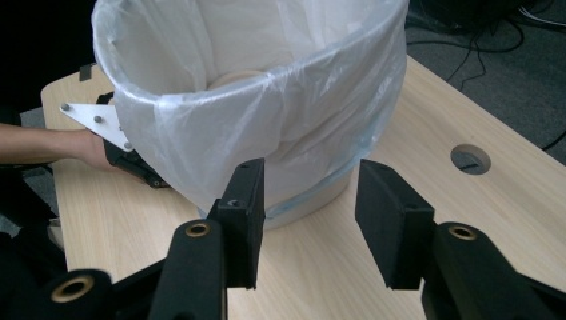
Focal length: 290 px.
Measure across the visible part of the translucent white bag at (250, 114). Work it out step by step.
Physical span ≈ 20.4 cm
Opposite edges: (118, 114), (390, 114)
Span in pixels = 390 - 118 = 272 px
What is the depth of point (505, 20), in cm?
155.4
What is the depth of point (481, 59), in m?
1.42
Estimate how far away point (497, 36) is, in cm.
149.2
